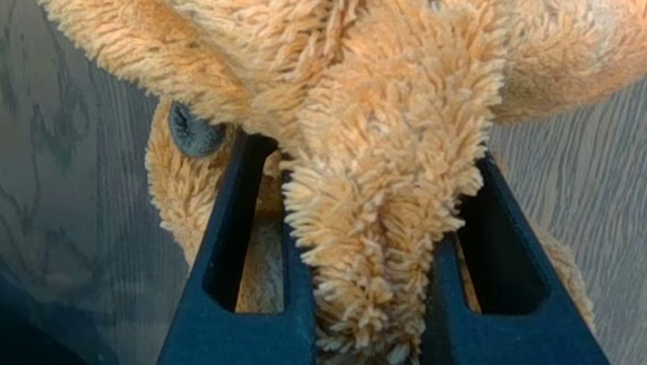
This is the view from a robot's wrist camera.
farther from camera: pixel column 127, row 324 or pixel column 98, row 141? The farther one is pixel column 127, row 324.
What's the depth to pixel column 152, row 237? Pixel column 152, row 237 sits about 488 mm away.
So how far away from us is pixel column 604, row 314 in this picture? It's 512 mm away.
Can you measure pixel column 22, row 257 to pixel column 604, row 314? Looks like 407 mm.
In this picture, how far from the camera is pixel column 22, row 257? Its depth is about 504 mm.
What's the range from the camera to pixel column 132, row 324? Roughly 526 mm from the viewpoint.
